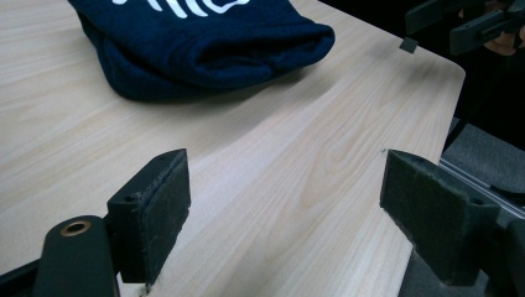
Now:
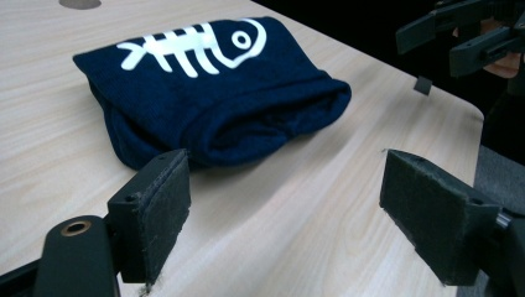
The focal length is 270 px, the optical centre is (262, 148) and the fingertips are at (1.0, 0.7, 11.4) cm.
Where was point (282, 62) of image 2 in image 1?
[270, 10]
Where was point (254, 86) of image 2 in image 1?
[241, 24]
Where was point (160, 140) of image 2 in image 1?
[150, 63]
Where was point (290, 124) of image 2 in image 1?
[274, 58]
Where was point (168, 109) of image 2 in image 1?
[158, 37]
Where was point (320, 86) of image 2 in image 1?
[304, 28]
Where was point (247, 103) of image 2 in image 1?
[232, 32]
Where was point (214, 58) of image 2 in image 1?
[203, 4]
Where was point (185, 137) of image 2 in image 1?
[173, 57]
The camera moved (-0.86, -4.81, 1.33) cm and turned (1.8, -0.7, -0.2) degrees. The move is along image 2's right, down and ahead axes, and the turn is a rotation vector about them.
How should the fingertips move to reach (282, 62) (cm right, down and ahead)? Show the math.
Same point in image 1: (270, 10)
Lens distortion: small
Corrected for the turn = (270, 10) rotated by (-1.8, 0.7, 0.2) degrees = (274, 21)
Parallax in y = 21 − 62 = -41 px
Pixels from centre = 21 − 148 = -127 px
Depth = (focal length × move down − pixels from centre × move ahead) / parallax = (270 × (-4.81) − (-127) × 1.33) / (-41) = (-1298.7 − (-168.91)) / (-41) = -1129.79 / (-41) = 27.6 cm
Right of the camera = (x − centre x) × depth / focal length = (282 − 262) × 27.6 / 270 = 2.0 cm
Down from the camera = (y − centre y) × depth / focal length = (62 − 148) × 27.6 / 270 = -8.8 cm
Offset = (right, down, depth) − fingertips = (2.0, -8.8, 27.6) − (1.0, 0.7, 11.4) = (1.0, -9.5, 16.2) cm
Between the fingers? no
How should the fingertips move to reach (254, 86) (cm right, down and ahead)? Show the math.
Same point in image 1: (241, 24)
Lens distortion: small
Corrected for the turn = (241, 24) rotated by (-1.8, 0.7, 0.2) degrees = (245, 34)
Parallax in y = 34 − 86 = -52 px
Pixels from centre = 34 − 148 = -114 px
Depth = (focal length × move down − pixels from centre × move ahead) / parallax = (270 × (-4.81) − (-114) × 1.33) / (-52) = (-1298.7 − (-151.62)) / (-52) = -1147.08 / (-52) = 22.1 cm
Right of the camera = (x − centre x) × depth / focal length = (254 − 262) × 22.1 / 270 = -0.7 cm
Down from the camera = (y − centre y) × depth / focal length = (86 − 148) × 22.1 / 270 = -5.1 cm
Offset = (right, down, depth) − fingertips = (-0.7, -5.1, 22.1) − (1.0, 0.7, 11.4) = (-1.7, -5.8, 10.7) cm
Between the fingers? no
